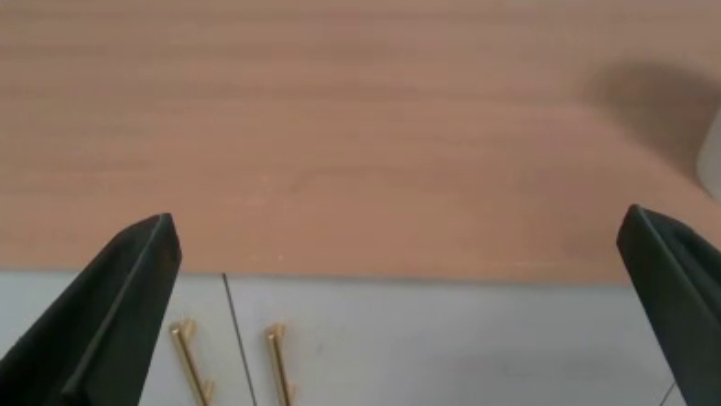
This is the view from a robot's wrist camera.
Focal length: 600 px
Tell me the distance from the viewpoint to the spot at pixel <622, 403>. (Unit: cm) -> 58.4 centimeters
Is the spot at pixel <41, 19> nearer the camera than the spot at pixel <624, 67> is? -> no
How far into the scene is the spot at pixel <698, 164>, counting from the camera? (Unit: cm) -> 53.2 centimeters
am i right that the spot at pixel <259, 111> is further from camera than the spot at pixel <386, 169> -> yes
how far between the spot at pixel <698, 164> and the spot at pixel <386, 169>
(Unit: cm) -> 27.6 centimeters
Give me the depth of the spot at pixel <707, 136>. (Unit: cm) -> 53.0 centimeters
